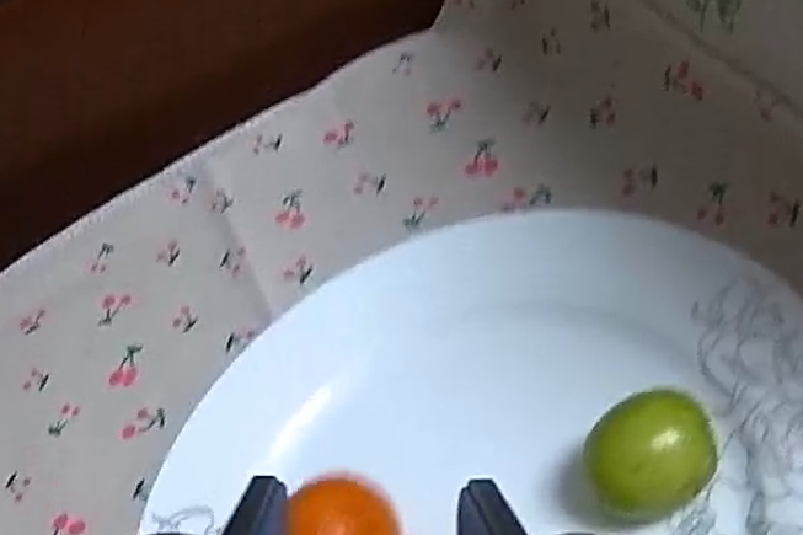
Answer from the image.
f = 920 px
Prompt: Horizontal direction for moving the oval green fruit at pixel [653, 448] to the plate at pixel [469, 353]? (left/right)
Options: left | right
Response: left

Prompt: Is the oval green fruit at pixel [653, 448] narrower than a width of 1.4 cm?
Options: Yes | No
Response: No

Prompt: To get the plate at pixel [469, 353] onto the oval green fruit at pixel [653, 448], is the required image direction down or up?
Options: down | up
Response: down

